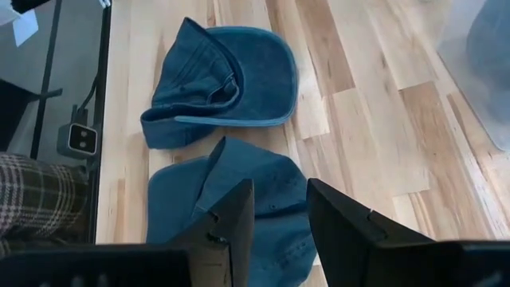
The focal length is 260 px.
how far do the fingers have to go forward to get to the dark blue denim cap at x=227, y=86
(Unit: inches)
Around 10.7 inches to go.
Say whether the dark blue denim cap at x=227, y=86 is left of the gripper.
Yes.
